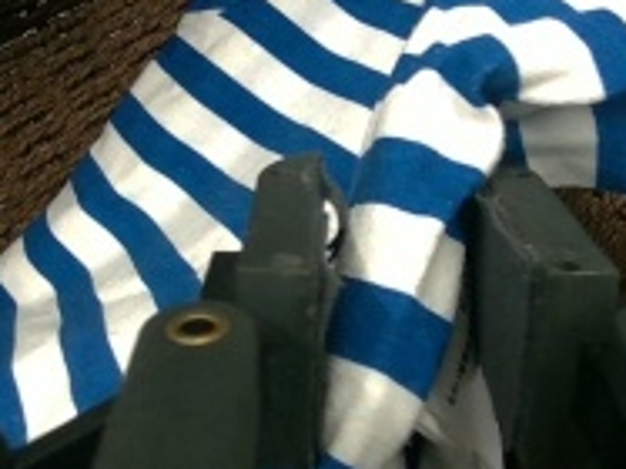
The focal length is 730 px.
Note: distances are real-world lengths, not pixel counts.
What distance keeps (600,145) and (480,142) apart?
0.024 metres

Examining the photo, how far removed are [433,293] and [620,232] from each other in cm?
14.6

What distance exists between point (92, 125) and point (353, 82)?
0.447 ft

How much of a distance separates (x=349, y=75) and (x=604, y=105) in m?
0.063

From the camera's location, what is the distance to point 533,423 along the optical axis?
0.079m

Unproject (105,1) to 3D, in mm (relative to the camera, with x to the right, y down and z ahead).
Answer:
(-83, -93, 286)

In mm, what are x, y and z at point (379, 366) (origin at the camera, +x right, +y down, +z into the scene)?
(8, 16, 88)

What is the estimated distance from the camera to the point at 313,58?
6.23 inches

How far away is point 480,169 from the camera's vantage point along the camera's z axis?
96 millimetres

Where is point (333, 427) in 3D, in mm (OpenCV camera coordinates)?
(2, 22, 87)

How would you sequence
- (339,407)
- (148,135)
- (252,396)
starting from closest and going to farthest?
1. (252,396)
2. (339,407)
3. (148,135)

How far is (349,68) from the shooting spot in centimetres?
15.6

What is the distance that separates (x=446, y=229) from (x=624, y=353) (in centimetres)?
3.0

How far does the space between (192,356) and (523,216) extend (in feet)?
0.140

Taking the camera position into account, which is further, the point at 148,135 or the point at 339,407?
the point at 148,135

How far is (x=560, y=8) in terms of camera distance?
10.8 centimetres

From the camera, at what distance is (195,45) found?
17.0 cm

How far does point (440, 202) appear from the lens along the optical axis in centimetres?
9.4

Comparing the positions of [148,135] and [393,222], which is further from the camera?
[148,135]

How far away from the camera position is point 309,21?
0.158 meters

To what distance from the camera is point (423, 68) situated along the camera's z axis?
0.343 feet

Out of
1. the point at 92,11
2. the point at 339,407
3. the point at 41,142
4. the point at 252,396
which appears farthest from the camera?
the point at 92,11
